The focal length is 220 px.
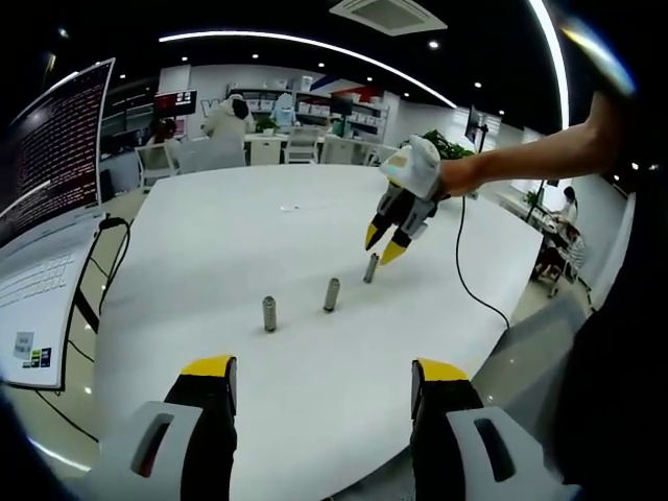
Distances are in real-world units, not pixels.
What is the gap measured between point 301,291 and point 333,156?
295.2 cm

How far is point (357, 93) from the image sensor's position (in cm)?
512.1

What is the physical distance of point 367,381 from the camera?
9.30 inches

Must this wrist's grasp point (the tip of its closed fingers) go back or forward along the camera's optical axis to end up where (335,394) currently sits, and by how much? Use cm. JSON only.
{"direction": "forward", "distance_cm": 10.4}

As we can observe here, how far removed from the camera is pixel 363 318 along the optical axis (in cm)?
32.1

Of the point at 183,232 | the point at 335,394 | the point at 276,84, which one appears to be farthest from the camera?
the point at 276,84

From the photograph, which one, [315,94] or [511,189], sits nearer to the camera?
[511,189]

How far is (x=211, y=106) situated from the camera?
3.950 meters

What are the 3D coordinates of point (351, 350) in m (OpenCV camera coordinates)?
(0.029, 0.118, 0.273)

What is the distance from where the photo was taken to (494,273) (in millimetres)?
489

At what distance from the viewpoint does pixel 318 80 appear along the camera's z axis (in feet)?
14.980

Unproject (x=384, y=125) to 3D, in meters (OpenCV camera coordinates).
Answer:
(1.771, -4.268, 5.915)

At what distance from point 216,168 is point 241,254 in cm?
97.1

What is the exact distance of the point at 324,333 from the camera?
0.290 metres

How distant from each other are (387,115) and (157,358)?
299.26 inches

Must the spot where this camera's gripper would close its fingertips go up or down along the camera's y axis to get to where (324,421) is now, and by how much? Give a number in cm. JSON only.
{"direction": "down", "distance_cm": 11.3}

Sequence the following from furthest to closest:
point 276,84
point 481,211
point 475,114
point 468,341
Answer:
point 276,84 → point 475,114 → point 481,211 → point 468,341

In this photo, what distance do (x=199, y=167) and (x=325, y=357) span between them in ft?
3.927

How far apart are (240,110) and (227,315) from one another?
2535 mm

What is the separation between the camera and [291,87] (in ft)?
14.473

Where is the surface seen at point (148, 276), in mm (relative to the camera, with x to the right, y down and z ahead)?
(-334, 29, 309)

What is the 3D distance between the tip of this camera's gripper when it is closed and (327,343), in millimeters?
169

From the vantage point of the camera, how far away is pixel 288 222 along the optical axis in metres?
0.541

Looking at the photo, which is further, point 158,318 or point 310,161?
point 310,161

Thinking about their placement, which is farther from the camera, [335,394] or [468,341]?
[468,341]

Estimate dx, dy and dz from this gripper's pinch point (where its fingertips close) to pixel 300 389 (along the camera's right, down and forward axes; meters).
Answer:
(-0.036, 0.088, 0.102)

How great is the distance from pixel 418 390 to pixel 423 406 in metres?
0.012
